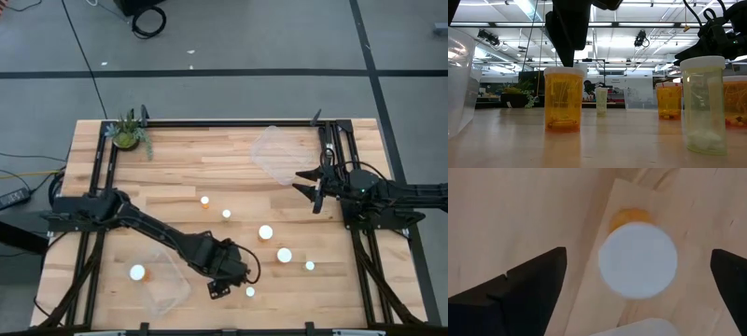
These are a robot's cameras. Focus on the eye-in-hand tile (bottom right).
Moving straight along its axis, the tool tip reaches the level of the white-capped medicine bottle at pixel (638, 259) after 0.011m.
